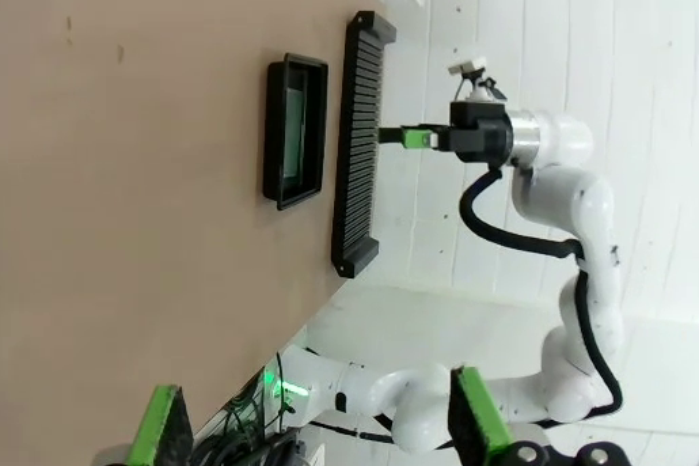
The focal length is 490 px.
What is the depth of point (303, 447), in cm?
124.8
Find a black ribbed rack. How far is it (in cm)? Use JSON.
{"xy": [371, 31], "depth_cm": 79.9}
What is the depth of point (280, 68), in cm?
53.8
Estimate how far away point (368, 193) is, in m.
0.986
